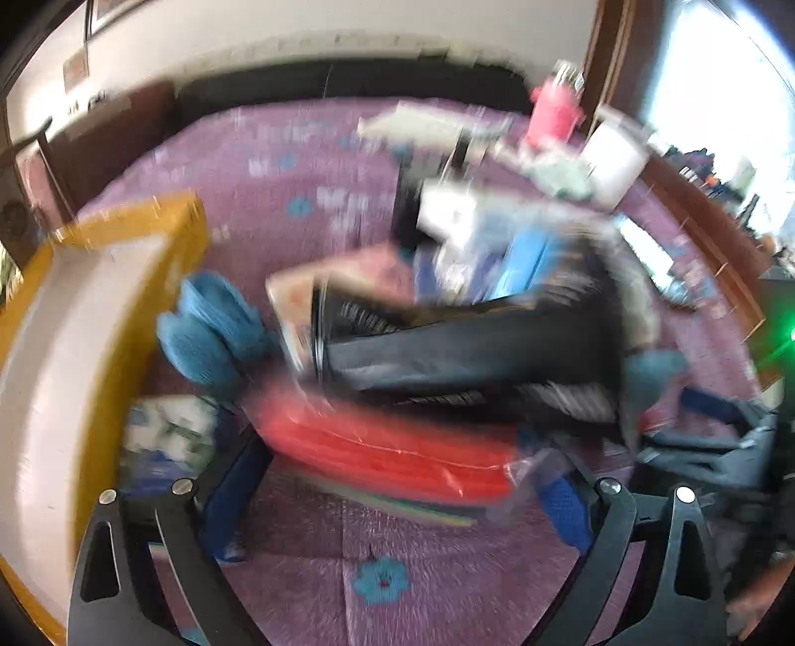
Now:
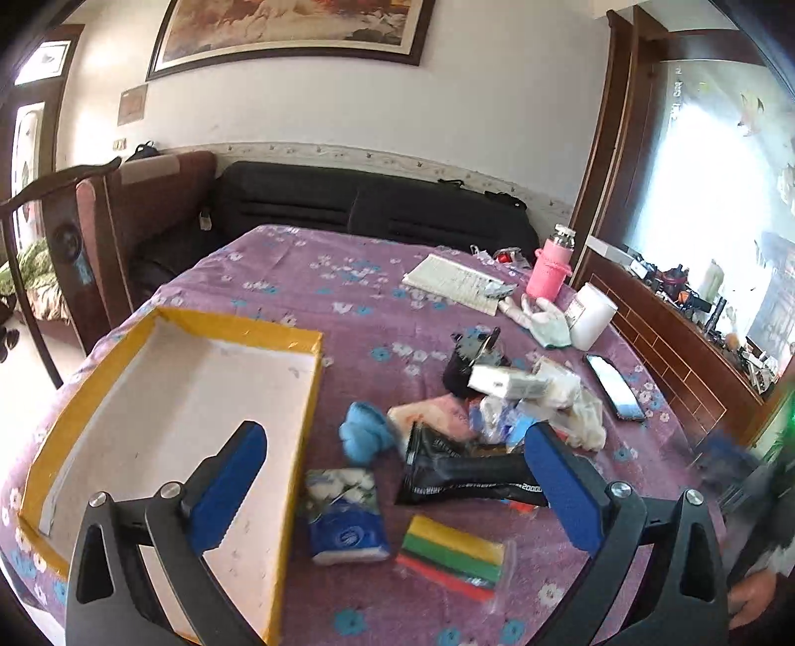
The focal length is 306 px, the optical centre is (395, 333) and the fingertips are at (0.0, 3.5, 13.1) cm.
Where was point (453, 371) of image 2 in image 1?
[402, 212]
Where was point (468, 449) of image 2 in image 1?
[407, 321]
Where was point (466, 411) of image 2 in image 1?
[410, 270]
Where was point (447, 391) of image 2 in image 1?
[387, 241]
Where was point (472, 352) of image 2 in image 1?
[426, 174]
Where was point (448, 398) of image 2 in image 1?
[382, 249]
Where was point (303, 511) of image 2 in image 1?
[118, 471]
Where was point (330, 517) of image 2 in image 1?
[141, 485]
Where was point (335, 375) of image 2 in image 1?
[225, 248]
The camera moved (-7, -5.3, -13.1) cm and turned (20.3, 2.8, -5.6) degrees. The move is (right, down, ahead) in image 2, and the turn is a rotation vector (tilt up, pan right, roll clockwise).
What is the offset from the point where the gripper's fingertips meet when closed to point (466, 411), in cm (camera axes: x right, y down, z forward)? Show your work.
Match in image 1: (410, 270)
Lens distortion: small
With the camera's turn undone = (410, 270) rotated by (-20.3, -2.8, 5.6) degrees = (396, 381)
Shift in x = 396 − 466 = -70 px
Pixels from centre = 396 − 395 = 1 px
Depth = (focal length × move right − pixels from centre × move ahead) / shift = (306 × (-7) − 1 × (-13.1)) / (-70) = (-2142 − (-13.1)) / (-70) = -2128.9 / (-70) = 30.4 cm
Right of the camera ≈ 7.3 cm
Down from the camera ≈ 8.1 cm
Offset = (right, down, depth) − fingertips = (7.3, 8.1, 30.4) − (0.0, 3.5, 13.1) = (7.3, 4.6, 17.3) cm
Between the fingers? no
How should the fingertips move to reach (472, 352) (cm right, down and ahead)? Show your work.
Match in image 1: (426, 174)
Lens distortion: significant, but it mostly cancels in the depth
With the camera's turn undone = (426, 174) rotated by (-20.3, -2.8, 5.6) degrees = (417, 297)
Shift in x = 417 − 472 = -55 px
Pixels from centre = 417 − 395 = 22 px
Depth = (focal length × move right − pixels from centre × move ahead) / shift = (306 × (-7) − 22 × (-13.1)) / (-55) = (-2142 − (-288.2)) / (-55) = -1853.8 / (-55) = 33.7 cm
Right of the camera ≈ 8.6 cm
Down from the camera ≈ 2.0 cm
Offset = (right, down, depth) − fingertips = (8.6, 2.0, 33.7) − (0.0, 3.5, 13.1) = (8.6, -1.5, 20.6) cm
Between the fingers? no
